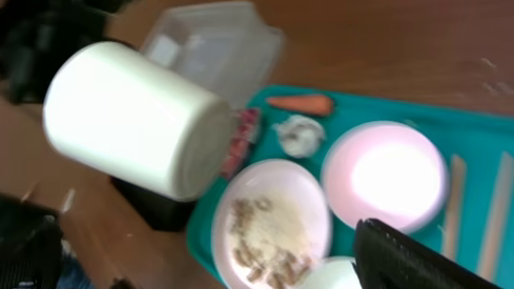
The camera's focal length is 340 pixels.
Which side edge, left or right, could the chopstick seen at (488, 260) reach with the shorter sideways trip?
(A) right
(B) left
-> (A)
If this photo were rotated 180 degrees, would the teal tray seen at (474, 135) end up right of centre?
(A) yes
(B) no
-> (B)
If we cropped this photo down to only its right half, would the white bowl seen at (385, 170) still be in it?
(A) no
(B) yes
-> (B)
